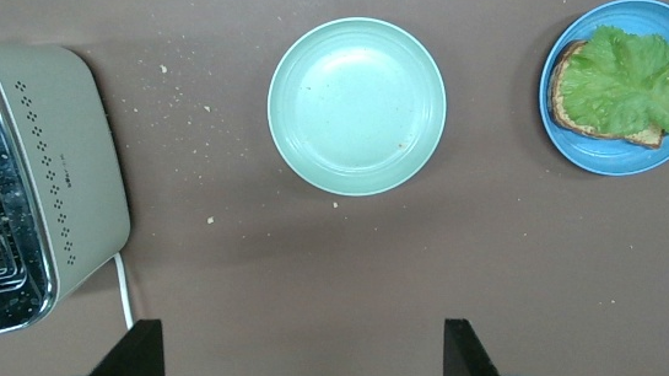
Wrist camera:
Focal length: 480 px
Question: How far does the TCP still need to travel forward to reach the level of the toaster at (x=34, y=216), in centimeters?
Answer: 22.0 centimeters

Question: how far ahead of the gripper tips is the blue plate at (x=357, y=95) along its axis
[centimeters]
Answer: 38.9 centimeters

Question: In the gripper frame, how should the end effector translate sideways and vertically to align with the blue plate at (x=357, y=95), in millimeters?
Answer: Right: 35 millimeters / up: 90 millimeters

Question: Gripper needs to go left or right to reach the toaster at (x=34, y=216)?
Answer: Left

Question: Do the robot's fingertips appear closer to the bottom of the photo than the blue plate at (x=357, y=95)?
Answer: Yes

